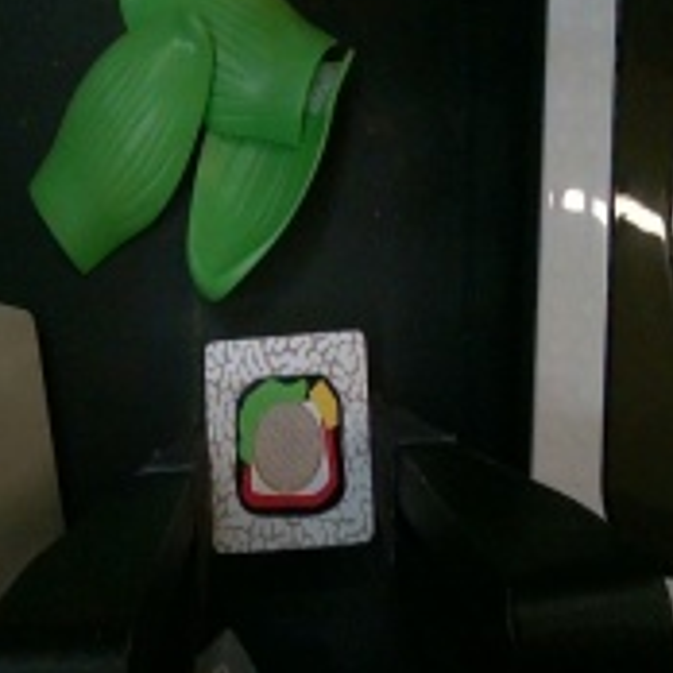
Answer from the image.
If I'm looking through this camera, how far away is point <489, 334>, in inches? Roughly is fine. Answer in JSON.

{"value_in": 6}

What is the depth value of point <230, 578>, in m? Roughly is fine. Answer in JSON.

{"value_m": 0.15}

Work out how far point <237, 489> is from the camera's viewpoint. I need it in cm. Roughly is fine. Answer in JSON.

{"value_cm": 13}

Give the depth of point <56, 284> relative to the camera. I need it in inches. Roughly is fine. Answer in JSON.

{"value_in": 6}

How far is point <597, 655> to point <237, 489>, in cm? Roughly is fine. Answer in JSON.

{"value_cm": 8}

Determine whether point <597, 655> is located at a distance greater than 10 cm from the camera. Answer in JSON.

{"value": false}

